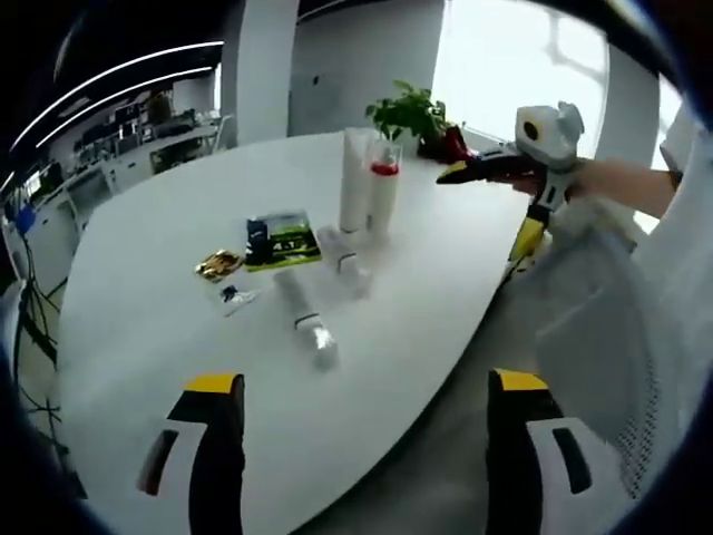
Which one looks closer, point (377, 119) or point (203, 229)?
point (203, 229)

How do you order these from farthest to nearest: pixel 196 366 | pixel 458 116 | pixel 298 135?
pixel 298 135
pixel 458 116
pixel 196 366

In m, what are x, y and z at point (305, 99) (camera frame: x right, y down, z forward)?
(-0.823, -2.469, 2.768)

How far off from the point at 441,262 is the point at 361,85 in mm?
2933

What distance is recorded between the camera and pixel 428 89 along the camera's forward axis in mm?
877

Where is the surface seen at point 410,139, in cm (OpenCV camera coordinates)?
(22.0, -57.6, 94.0)

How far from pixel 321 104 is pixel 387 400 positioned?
3525 mm

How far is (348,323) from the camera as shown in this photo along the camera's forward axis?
273 mm

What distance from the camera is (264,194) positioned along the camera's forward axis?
0.52m

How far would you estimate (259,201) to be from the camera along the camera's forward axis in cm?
49.0

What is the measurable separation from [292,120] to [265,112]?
37.87 inches

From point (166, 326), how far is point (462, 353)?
382 millimetres

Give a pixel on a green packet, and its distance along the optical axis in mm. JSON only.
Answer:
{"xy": [281, 241], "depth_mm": 375}

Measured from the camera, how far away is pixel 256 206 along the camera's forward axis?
1.540ft

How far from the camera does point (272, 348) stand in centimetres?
23.5

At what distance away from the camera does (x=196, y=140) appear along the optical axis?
2158mm

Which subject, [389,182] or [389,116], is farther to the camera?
[389,116]

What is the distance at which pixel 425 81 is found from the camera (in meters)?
1.90

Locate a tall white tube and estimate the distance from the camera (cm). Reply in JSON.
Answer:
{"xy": [355, 194], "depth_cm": 32.3}
